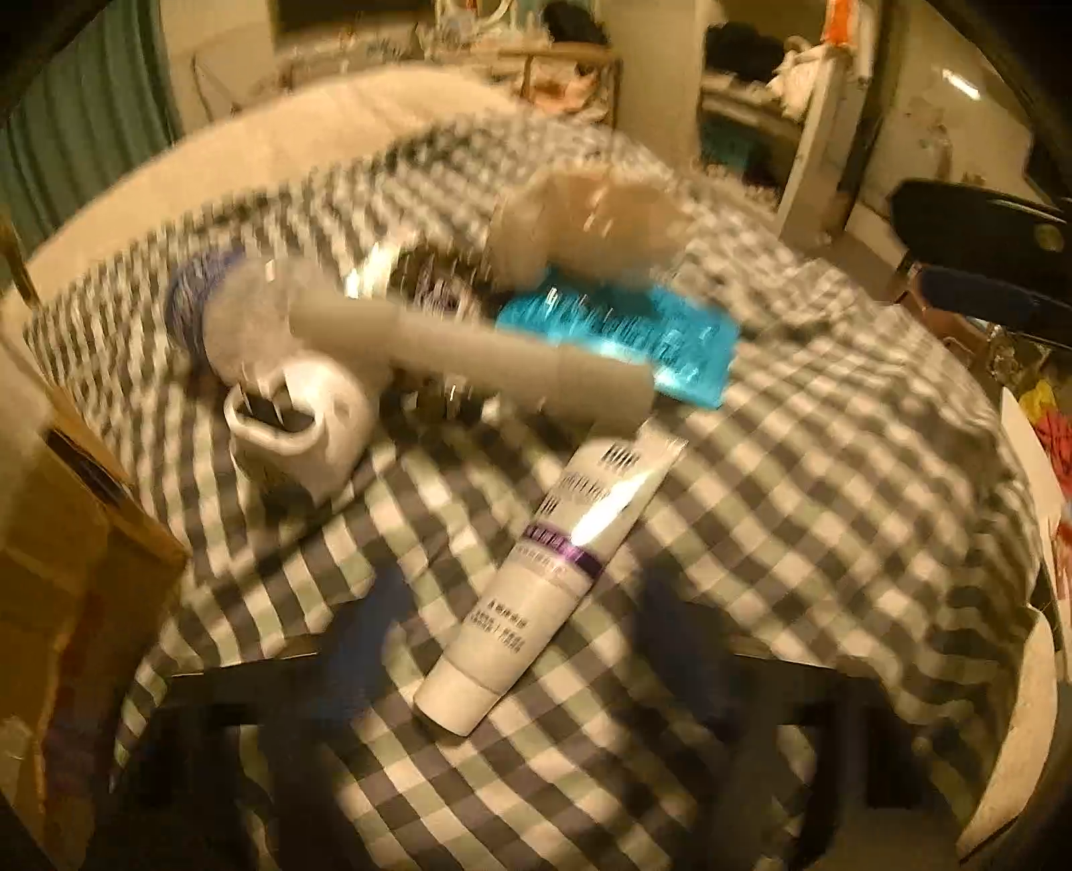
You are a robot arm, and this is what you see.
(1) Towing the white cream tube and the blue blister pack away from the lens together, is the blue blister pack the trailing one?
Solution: no
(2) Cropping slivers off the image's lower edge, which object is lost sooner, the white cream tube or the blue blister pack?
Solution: the white cream tube
